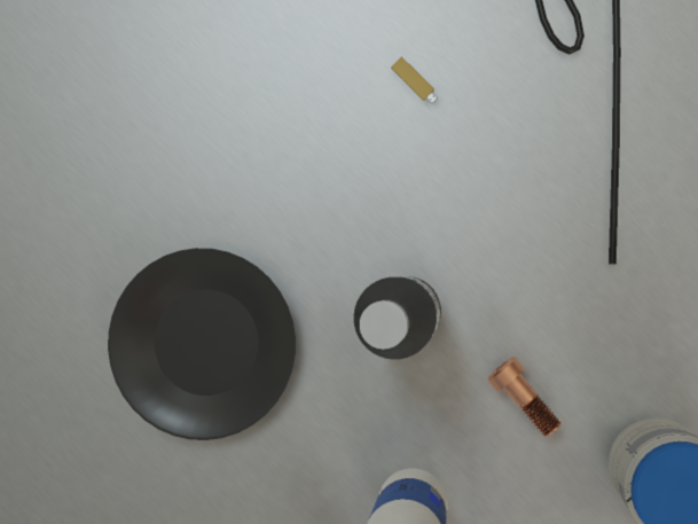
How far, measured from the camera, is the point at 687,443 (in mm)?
701

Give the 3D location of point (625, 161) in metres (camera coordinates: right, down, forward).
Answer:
(0.235, -0.086, 0.813)

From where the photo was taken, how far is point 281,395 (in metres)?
0.826

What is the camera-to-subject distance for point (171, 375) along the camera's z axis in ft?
2.805

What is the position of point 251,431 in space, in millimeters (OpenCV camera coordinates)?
(-85, 149, 850)

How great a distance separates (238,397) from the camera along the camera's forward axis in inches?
33.18

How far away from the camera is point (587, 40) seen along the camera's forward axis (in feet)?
2.684

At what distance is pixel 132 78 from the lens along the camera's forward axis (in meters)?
0.867

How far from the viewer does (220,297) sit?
0.850 metres

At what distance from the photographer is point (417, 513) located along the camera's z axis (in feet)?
2.267

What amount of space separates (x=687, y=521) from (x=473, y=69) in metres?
0.404

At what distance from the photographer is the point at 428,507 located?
2.352ft

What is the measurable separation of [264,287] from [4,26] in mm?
338

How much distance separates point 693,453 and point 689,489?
2.6 cm

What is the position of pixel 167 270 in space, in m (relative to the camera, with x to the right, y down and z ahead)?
(-0.157, 0.007, 0.844)
